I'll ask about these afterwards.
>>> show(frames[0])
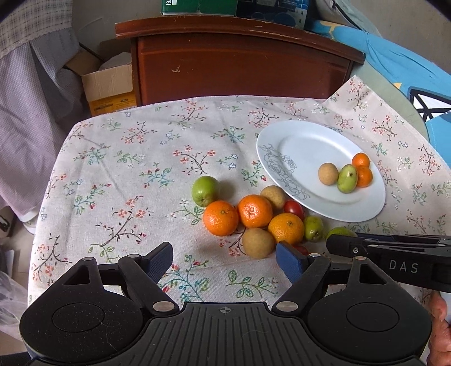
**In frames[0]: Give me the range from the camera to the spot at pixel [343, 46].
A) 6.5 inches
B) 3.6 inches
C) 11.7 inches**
C)

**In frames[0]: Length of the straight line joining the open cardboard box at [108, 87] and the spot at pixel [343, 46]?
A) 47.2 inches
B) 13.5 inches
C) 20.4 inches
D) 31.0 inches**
C)

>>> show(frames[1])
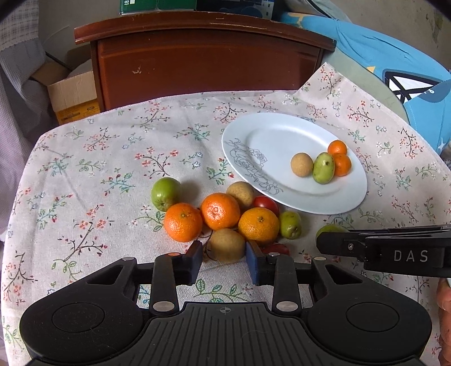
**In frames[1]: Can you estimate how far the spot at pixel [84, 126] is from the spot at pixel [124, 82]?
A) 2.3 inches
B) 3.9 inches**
B)

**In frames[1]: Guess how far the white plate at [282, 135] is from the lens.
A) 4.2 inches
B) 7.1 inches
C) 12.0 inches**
C)

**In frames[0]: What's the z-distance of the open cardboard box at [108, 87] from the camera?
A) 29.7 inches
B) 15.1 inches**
B)

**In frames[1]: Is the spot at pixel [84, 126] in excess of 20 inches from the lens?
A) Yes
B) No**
B)

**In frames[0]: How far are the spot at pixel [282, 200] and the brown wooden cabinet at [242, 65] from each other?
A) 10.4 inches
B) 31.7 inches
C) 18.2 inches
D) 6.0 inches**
A)

